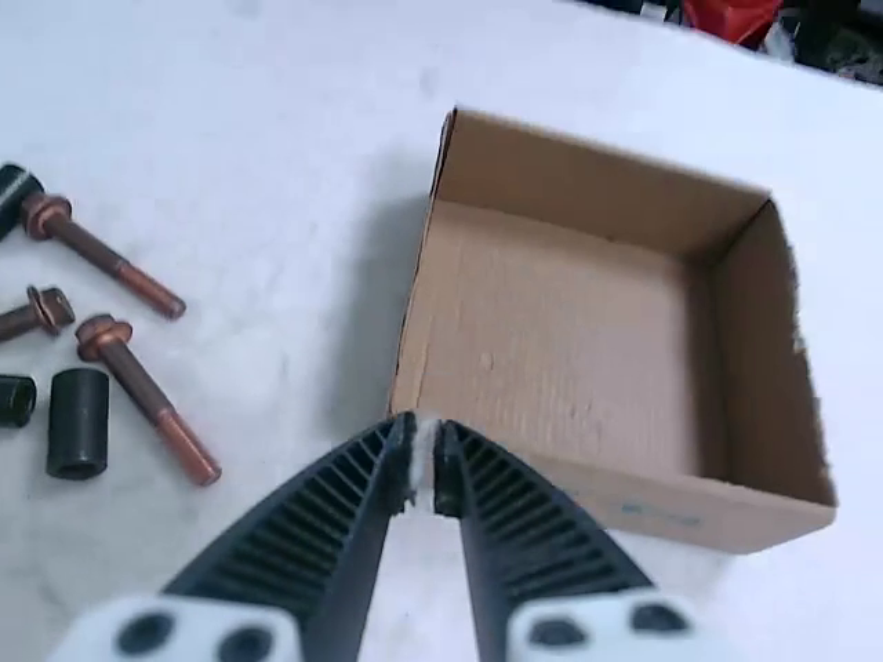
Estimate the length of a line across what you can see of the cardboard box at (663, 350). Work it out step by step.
Physical size: about 16.7 cm
Opposite edges: (414, 286), (811, 389)
Size in pixels = sqrt((811 - 414)^2 + (389 - 286)^2) = 410 px
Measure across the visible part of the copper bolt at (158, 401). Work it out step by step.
Physical size: about 7.3 cm
Opposite edges: (85, 320), (220, 468)
Size in pixels = sqrt((220 - 85)^2 + (468 - 320)^2) = 200 px
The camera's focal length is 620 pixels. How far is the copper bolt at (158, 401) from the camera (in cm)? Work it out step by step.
Depth = focal length * physical size / size in pixels = 620 * 7.3 / 200 = 22.6 cm
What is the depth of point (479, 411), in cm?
25.8
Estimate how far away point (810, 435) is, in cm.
23.4
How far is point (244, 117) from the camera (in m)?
0.300
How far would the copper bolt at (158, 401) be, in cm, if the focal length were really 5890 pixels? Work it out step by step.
Depth = focal length * physical size / size in pixels = 5890 * 7.3 / 200 = 215.0 cm
